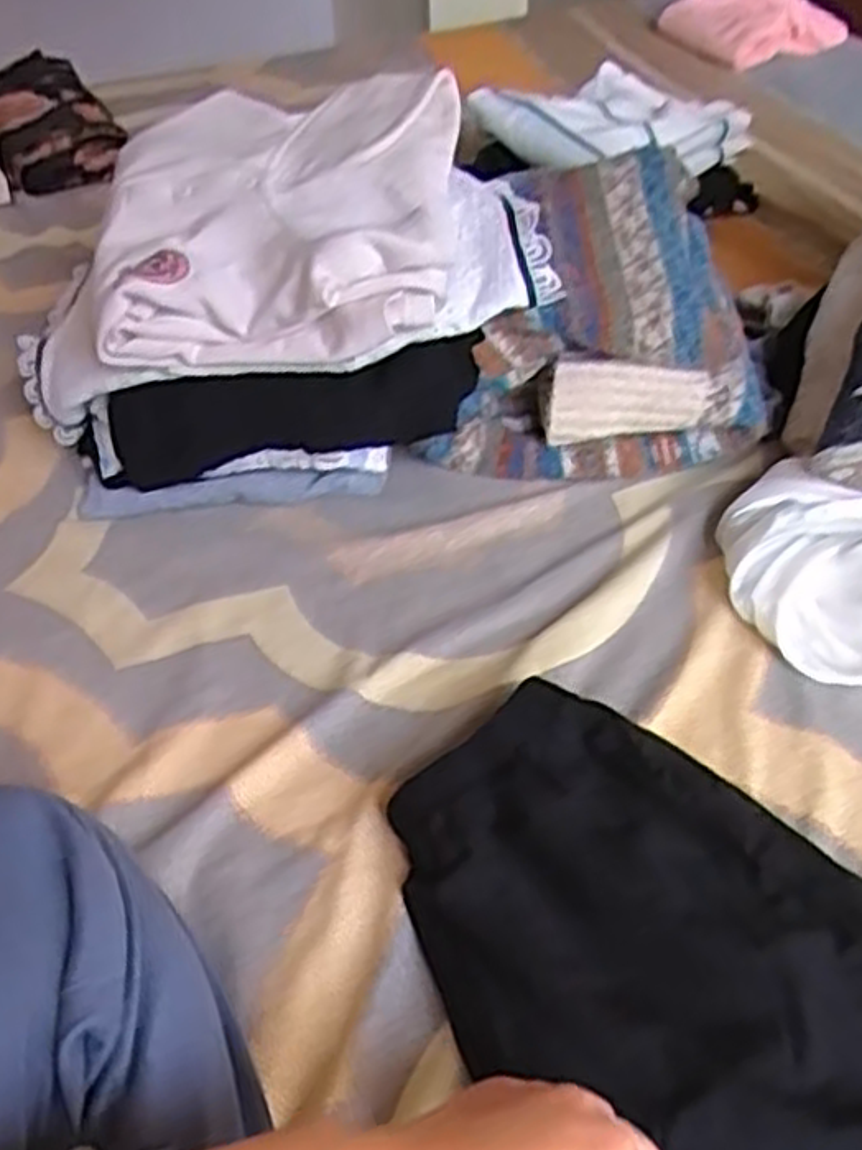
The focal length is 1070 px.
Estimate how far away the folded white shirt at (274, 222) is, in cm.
73.9
